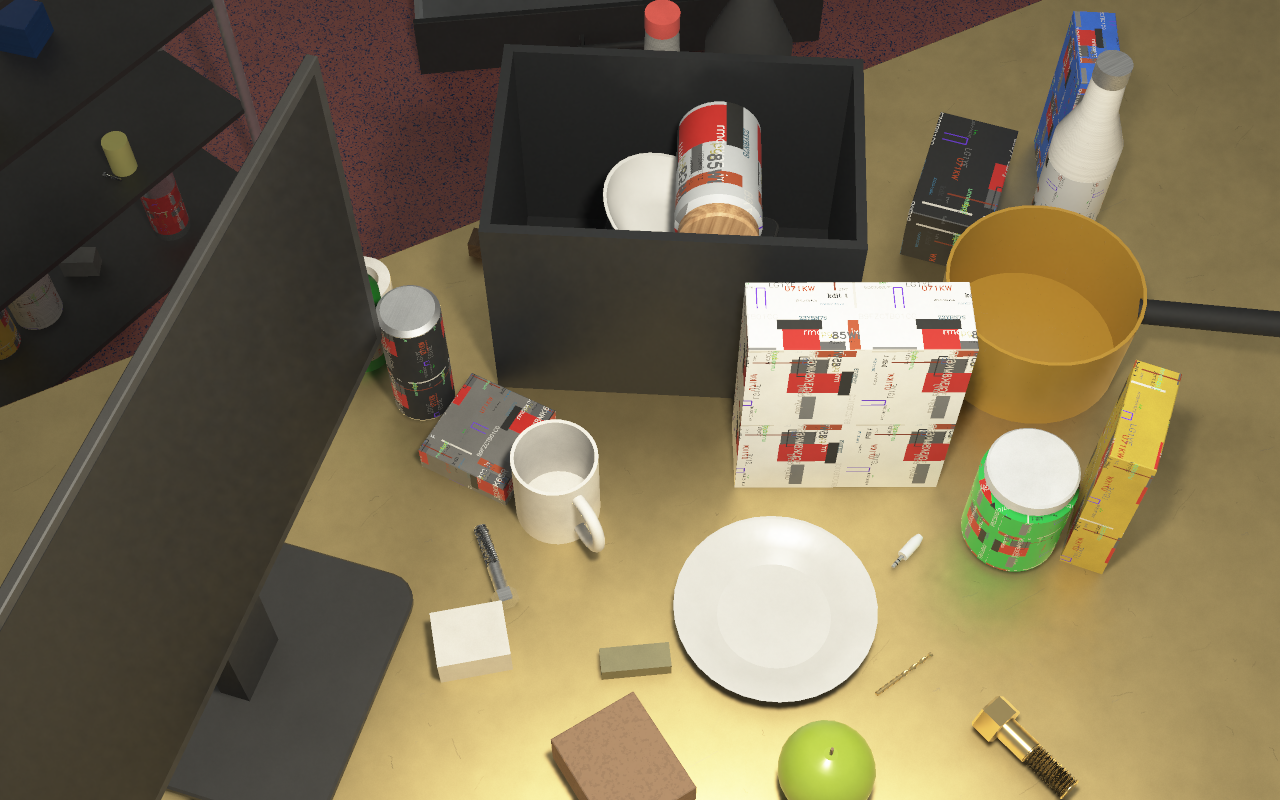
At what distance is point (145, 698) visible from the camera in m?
1.060

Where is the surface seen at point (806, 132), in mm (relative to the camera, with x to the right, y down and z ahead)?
(145, -234, 1431)

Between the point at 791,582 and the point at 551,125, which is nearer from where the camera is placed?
the point at 791,582

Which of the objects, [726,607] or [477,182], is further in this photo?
[477,182]

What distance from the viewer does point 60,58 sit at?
2.258 metres

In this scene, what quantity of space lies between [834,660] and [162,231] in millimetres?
1678

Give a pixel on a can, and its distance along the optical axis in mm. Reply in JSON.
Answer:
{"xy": [416, 351], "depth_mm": 1338}

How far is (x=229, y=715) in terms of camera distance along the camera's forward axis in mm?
1275

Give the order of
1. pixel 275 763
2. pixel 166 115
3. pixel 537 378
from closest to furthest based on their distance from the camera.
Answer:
1. pixel 275 763
2. pixel 537 378
3. pixel 166 115

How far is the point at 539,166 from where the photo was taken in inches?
58.63

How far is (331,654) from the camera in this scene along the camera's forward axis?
1.302m

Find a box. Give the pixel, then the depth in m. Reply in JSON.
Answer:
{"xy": [956, 185], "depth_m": 1.493}

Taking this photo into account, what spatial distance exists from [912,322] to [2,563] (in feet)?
2.518

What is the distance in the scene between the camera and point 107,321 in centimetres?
255.4

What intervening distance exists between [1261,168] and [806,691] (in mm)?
724

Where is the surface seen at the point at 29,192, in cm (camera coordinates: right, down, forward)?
(-89.8, -30.5, 241.2)

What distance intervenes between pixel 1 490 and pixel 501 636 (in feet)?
1.508

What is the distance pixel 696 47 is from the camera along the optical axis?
2.849 metres

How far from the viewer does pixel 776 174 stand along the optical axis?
58.27 inches
